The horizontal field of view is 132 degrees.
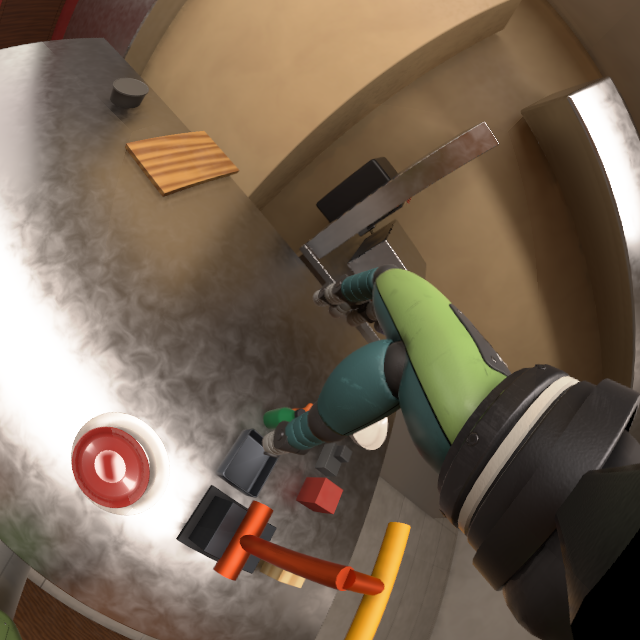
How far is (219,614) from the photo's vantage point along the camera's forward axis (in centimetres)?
39.8

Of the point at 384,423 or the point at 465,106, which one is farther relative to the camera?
the point at 465,106

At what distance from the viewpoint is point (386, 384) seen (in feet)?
0.31

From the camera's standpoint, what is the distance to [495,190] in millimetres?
1435

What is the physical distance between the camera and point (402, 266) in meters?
1.33

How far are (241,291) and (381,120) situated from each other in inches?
58.17

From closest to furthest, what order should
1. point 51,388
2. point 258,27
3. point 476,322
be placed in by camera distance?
1. point 51,388
2. point 258,27
3. point 476,322

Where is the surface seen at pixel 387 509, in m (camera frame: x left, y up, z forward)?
(-0.660, -1.853, 2.232)

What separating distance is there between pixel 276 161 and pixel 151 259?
2.963ft

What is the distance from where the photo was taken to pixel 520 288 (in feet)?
5.64

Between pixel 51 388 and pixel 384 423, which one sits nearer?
pixel 51 388

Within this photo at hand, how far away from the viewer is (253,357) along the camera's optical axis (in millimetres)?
851

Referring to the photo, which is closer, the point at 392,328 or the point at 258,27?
the point at 392,328

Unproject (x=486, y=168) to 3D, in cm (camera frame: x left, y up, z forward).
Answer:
(-106.9, 97.2, 138.0)

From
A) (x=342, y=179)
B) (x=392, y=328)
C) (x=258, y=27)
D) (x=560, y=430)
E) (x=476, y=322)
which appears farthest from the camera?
(x=476, y=322)

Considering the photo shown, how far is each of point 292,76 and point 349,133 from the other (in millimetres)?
705

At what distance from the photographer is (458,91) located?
115.4 cm

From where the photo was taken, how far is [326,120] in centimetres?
108.7

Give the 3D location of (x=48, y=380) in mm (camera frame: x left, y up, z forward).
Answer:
(604, -135, 398)

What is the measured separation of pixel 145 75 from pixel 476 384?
2.34 meters

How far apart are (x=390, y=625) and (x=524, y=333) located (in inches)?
125.97

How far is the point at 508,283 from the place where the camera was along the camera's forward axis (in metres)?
1.74

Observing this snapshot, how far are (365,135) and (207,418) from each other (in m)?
1.84
